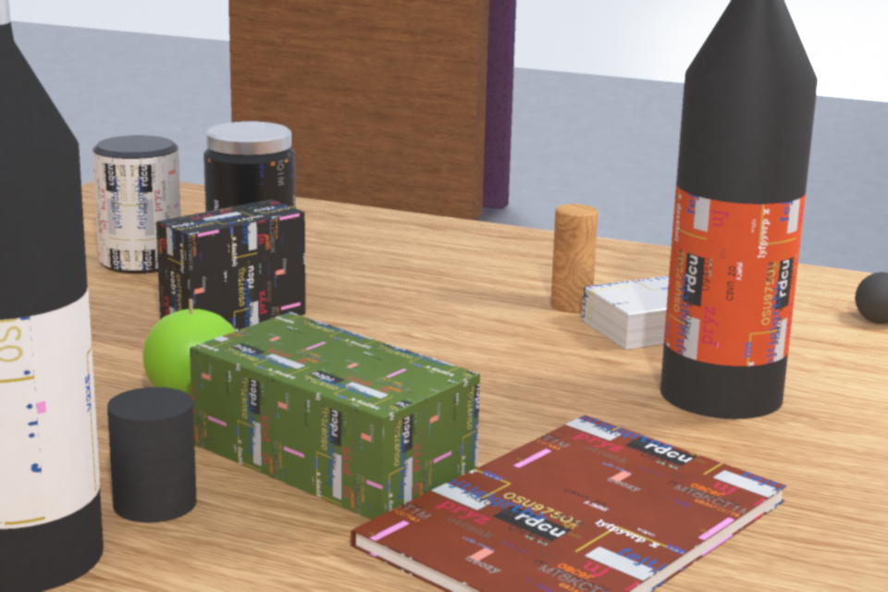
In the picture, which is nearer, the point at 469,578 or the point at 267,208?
the point at 469,578

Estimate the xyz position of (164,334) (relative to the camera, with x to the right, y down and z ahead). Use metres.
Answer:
(-0.190, 0.026, 0.979)

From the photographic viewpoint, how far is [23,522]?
74.9 cm

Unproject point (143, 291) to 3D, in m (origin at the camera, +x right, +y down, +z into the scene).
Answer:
(-0.256, -0.004, 1.227)

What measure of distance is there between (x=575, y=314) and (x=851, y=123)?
4.041 m

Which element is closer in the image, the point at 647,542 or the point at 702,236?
the point at 647,542

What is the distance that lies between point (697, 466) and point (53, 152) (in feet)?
1.444

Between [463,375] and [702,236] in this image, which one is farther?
[702,236]

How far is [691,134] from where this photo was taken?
3.156 feet

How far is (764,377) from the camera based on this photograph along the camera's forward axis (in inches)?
39.25

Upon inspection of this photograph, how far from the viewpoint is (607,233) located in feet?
11.951

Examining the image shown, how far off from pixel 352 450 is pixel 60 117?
257mm

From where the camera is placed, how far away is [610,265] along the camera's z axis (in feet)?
4.357

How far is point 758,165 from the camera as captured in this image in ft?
3.091

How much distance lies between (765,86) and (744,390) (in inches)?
8.35

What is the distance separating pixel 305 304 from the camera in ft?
3.868

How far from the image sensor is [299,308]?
1.175 metres
